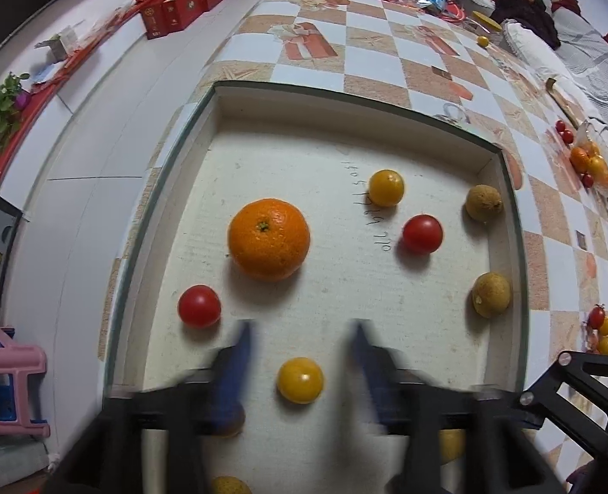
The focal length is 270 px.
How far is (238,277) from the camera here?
0.134 metres

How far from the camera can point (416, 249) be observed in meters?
0.136

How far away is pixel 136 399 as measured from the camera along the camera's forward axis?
0.207 feet

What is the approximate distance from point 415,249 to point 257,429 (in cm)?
12.6

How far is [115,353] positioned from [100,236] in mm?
889

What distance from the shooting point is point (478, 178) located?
172 millimetres

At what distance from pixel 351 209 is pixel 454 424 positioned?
12.1 cm

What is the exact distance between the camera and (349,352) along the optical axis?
12.5cm

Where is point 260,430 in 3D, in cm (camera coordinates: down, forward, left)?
(9.1, 10.9, 2.2)

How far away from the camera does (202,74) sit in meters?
0.197

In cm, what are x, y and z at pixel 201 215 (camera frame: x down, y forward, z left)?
(-1.8, 14.6, 6.0)

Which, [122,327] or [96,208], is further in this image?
[96,208]

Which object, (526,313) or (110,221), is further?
(110,221)

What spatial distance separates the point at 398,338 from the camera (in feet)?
0.423

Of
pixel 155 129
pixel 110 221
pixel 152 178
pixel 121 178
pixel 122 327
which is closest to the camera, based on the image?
pixel 122 327

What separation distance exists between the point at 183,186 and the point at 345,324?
11.9cm

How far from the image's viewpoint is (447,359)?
127 millimetres

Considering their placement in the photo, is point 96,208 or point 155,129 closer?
point 96,208

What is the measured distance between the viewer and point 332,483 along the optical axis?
99 mm

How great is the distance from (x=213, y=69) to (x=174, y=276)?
190 mm

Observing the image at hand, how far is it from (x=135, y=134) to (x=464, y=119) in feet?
3.702

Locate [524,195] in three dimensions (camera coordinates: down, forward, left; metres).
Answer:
(-0.049, 0.175, -0.199)

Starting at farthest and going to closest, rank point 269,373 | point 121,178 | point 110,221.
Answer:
1. point 121,178
2. point 110,221
3. point 269,373
